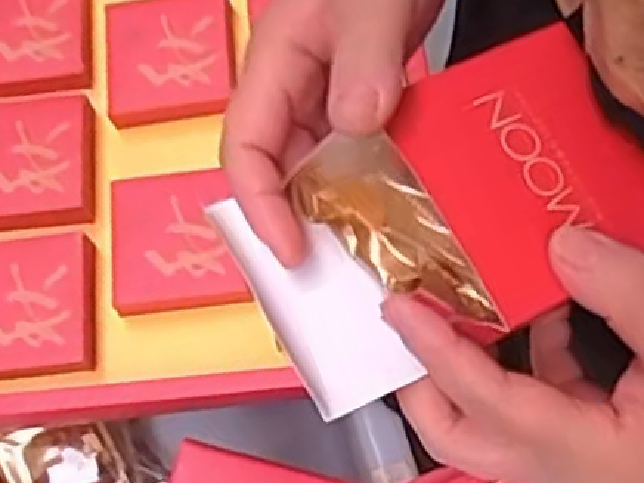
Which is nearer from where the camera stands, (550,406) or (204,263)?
(550,406)

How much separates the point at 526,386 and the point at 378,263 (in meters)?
0.065

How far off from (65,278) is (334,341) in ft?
1.077

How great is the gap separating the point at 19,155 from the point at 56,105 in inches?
1.91

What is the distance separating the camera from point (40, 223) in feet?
2.058

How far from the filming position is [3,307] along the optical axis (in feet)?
1.959

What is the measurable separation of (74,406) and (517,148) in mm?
356

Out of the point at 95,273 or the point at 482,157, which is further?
the point at 95,273

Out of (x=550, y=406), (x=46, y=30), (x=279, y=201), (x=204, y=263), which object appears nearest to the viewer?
(x=550, y=406)

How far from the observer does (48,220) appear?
62.6 centimetres

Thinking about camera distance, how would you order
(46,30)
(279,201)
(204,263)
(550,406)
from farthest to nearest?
(46,30) → (204,263) → (279,201) → (550,406)

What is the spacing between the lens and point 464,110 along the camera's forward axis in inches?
12.15

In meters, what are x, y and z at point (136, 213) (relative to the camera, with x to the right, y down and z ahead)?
(-0.119, -0.018, 0.611)

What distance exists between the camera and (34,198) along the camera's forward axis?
0.623 meters

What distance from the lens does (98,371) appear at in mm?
598

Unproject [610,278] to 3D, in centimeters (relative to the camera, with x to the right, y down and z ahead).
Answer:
(8.6, 1.1, 28.2)

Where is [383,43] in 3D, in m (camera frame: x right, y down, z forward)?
(0.019, -0.062, 0.297)

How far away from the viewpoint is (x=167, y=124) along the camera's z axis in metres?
0.649

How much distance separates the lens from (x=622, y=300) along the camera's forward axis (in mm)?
282

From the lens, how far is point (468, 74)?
1.032 ft

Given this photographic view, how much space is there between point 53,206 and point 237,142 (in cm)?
34.2

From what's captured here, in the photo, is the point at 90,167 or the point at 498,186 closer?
the point at 498,186

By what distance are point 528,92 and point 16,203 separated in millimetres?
412
